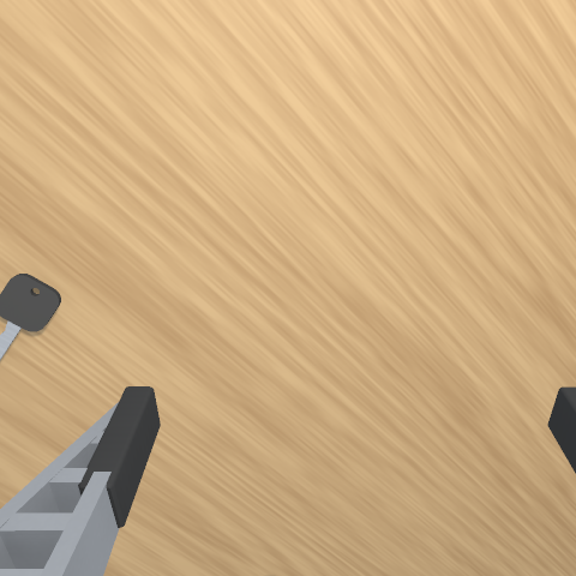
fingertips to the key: 0.195 m
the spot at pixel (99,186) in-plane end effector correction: Left by 0.105 m; up by 0.002 m
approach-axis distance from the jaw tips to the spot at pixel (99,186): 0.143 m
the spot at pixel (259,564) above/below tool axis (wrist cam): Down by 0.221 m
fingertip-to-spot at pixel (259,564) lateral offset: Left by 0.040 m
